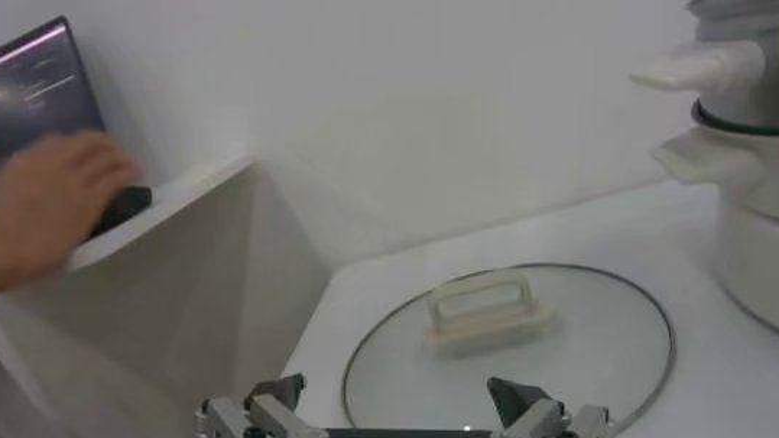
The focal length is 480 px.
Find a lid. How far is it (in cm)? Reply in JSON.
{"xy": [558, 327], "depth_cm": 41.2}
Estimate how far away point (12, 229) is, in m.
0.381
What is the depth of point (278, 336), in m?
0.812
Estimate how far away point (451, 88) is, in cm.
59.9
